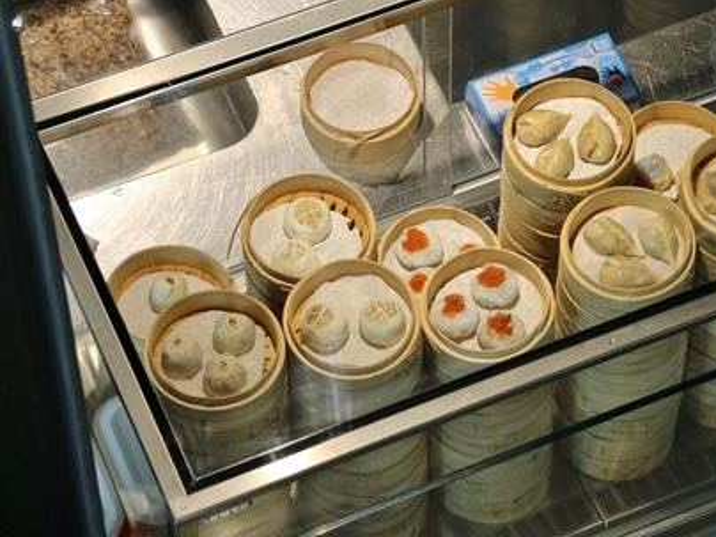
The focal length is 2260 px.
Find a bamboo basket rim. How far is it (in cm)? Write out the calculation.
Location: (210, 305)
Endpoints: (146, 351), (286, 344)
Apparent span = √((286 − 146)² + (351 − 344)²) = 140 px
Physical span ≈ 15.8 cm
Distance from the camera = focal length × physical span ÷ apparent span = 2260 × 15.8 ÷ 140 = 255.1 cm
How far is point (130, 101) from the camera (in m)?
2.657
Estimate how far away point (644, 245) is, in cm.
259.8
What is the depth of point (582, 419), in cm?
256.8
